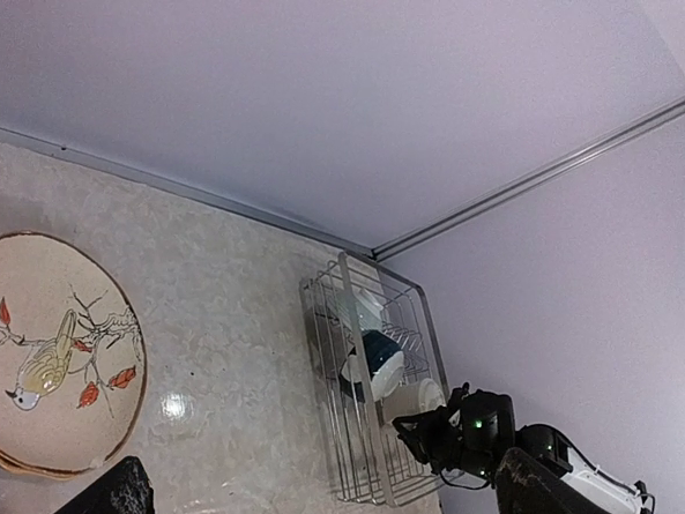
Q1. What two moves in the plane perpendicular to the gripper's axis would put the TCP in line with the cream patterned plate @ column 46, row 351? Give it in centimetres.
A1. left by 22.0cm, then down by 8.9cm

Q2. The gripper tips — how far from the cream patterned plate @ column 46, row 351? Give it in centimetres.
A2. 28.8cm

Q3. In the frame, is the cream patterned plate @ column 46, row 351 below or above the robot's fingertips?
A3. above

